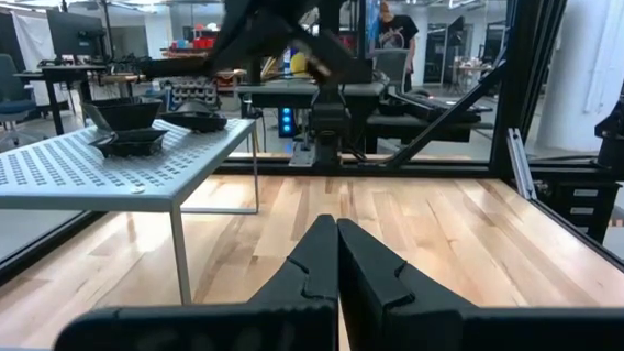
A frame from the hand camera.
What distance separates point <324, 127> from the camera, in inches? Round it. approx. 30 in
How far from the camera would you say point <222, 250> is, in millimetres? approx. 506 mm
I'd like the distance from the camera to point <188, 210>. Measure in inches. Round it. approx. 25 in
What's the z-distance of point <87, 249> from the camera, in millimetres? approx. 501 mm
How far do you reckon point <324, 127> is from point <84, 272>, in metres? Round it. approx. 0.50 m
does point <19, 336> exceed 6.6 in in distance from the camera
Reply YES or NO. YES
